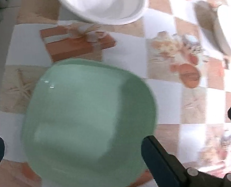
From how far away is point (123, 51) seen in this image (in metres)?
0.22

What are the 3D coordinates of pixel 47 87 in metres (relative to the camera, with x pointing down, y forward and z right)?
(-0.007, 0.179, -0.078)

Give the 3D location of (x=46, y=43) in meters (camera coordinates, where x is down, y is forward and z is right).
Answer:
(-0.065, 0.189, -0.086)

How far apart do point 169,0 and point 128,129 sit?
0.798 ft

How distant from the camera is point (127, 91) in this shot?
201 mm

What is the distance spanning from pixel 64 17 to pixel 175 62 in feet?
0.58

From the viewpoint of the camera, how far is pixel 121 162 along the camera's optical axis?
0.637 feet

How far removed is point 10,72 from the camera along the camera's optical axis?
0.17 m

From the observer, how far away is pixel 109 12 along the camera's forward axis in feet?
0.73

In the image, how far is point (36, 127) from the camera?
0.565 ft

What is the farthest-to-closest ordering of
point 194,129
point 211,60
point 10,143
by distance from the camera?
1. point 211,60
2. point 194,129
3. point 10,143

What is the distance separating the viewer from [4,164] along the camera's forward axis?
155 millimetres

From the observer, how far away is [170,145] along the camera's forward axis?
0.23 metres

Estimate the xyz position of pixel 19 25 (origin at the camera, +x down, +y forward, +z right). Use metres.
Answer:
(-0.094, 0.180, -0.125)

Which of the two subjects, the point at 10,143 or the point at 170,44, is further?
the point at 170,44

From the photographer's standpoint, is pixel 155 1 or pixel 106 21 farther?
pixel 155 1

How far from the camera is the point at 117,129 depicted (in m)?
0.20

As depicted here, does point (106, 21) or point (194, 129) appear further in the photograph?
point (194, 129)

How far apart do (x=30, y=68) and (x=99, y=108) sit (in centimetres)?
9.8

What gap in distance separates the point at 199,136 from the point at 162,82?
0.377 feet

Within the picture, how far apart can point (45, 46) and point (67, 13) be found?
5.9 cm

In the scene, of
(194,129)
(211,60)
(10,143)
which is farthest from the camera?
(211,60)

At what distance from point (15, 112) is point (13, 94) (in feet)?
0.07
